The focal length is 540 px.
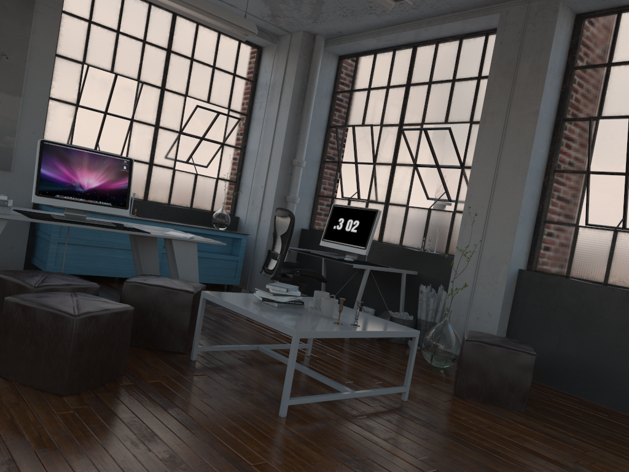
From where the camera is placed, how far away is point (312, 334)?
9.12ft

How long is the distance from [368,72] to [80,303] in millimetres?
4994

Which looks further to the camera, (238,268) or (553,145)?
(238,268)

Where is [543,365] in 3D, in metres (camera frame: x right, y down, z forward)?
(1.90, 0.95, 4.51)

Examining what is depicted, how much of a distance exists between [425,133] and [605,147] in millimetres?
1697

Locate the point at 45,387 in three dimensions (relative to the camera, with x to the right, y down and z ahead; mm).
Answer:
(-1250, 632, 2527)

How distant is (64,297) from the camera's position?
2742 mm

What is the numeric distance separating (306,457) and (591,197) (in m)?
3.55

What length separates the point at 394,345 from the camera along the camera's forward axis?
16.6 feet

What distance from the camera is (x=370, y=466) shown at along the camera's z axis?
2346 mm

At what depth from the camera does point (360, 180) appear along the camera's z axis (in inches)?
263

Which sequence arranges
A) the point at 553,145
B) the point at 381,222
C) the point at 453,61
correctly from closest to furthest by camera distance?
the point at 553,145 < the point at 453,61 < the point at 381,222

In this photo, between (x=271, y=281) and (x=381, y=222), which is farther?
(x=271, y=281)

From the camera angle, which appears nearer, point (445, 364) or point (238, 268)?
point (445, 364)

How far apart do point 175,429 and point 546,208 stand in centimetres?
376

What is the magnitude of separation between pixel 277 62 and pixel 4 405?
5606 millimetres

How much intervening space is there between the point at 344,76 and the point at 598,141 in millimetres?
3440

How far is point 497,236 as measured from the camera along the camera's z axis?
477cm

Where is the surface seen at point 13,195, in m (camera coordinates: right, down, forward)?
(-2.94, -0.55, 5.33)

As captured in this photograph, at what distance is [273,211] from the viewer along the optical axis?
672cm

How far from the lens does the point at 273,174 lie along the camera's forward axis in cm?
677

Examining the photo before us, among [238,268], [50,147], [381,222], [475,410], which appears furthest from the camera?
[238,268]

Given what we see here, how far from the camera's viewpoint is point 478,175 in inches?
196
